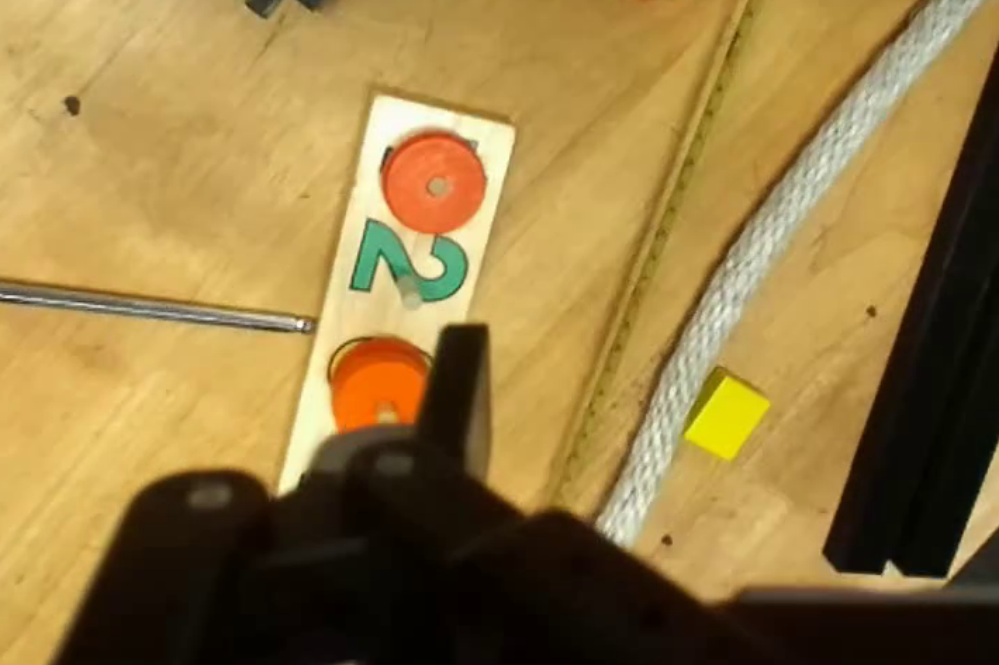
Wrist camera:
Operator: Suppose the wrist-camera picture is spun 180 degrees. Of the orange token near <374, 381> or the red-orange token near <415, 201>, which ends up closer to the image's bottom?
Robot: the red-orange token
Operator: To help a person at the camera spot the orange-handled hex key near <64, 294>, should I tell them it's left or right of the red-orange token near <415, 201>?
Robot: left
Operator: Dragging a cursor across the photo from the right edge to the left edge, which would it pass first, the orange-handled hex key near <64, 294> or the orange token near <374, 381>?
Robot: the orange token
